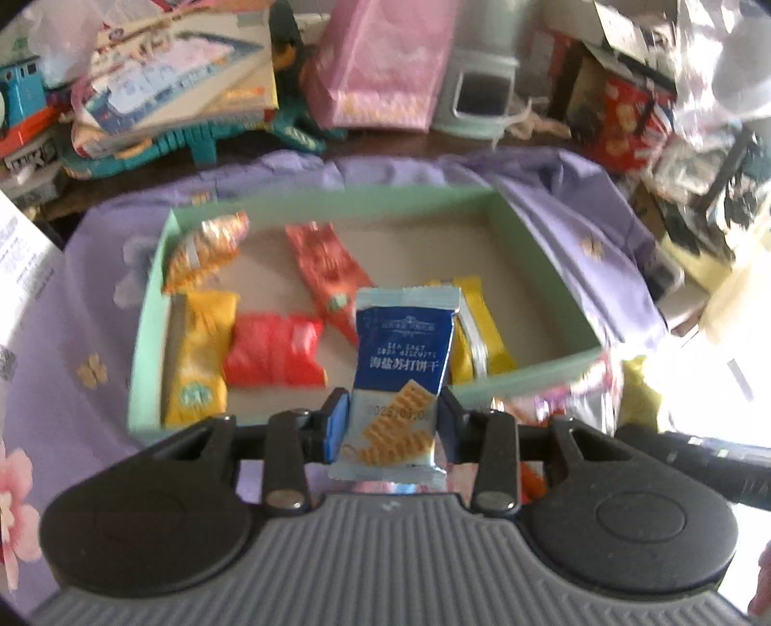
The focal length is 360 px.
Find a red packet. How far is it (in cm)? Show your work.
Location: (333, 277)
Edge pixels: (311, 290), (361, 267)
Size in the image = sqrt((361 - 311)^2 + (290 - 267)^2) = 55 px
Physical size ≈ 5.5 cm
Distance = focal length * physical size / size in the image = 360 * 5.5 / 55 = 36.0 cm
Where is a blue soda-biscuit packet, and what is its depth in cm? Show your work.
Location: (403, 327)
Edge pixels: (386, 481), (404, 288)
Size in the image = sqrt((404 - 386)^2 + (481 - 288)^2) = 194 px
Physical size ≈ 7.7 cm
Distance = focal length * physical size / size in the image = 360 * 7.7 / 194 = 14.3 cm
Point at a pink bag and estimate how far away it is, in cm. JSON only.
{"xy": [376, 70], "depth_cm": 44.3}
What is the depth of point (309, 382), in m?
0.26
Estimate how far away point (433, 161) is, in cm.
53.7
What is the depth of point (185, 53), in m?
0.36
